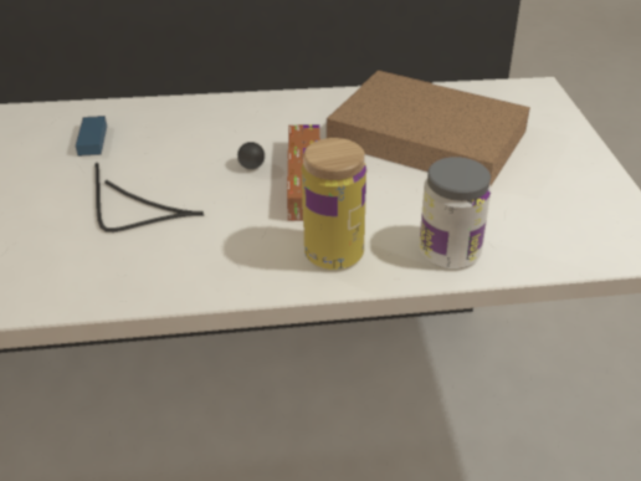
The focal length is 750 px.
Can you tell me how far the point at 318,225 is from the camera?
0.851 meters

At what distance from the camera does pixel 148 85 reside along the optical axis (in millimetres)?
1485

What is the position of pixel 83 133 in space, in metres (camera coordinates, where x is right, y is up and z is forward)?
(-0.346, 0.157, 1.108)

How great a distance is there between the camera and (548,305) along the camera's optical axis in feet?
6.554

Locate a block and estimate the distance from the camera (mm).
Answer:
(91,136), 1102 mm

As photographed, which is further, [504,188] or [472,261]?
[504,188]

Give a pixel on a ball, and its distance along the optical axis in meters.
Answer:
(251, 155), 1.037 meters

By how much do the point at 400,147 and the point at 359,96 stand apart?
136mm

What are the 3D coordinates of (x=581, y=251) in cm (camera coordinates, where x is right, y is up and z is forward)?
(32.5, -1.4, 91.4)

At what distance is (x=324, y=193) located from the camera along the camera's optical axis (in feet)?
2.687

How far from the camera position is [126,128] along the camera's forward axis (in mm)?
1157

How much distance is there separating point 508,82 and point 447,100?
0.199 metres

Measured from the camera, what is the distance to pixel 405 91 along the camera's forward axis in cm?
115.2

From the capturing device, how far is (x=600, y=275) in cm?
88.0

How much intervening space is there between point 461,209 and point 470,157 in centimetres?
19.6

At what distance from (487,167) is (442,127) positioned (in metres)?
0.104

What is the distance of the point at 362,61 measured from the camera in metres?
1.496

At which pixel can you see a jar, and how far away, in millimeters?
(334, 203), 826 millimeters

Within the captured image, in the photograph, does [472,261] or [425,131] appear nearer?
[472,261]
